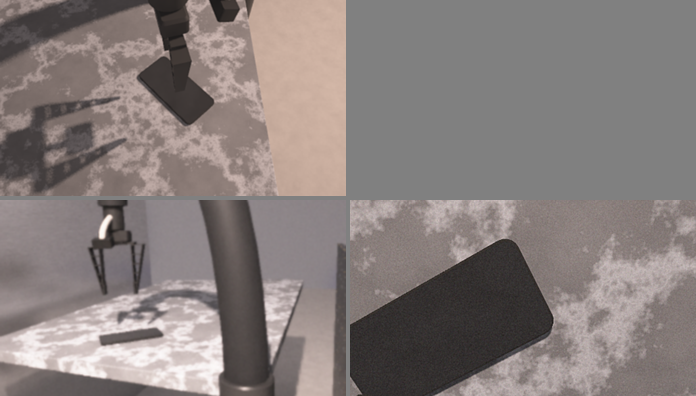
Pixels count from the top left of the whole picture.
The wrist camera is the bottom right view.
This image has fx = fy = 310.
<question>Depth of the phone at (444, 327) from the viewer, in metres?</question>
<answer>It's about 0.223 m away.</answer>
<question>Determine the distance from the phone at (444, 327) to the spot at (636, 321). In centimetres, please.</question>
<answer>approx 14.7 cm</answer>
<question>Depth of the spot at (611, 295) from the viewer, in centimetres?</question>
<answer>Maybe 24.9 cm.</answer>
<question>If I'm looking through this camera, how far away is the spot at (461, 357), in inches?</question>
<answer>9.0 in or so.</answer>
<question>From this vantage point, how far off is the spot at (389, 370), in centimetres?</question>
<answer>It's roughly 22.1 cm from the lens.</answer>
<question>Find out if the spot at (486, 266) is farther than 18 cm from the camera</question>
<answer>Yes</answer>
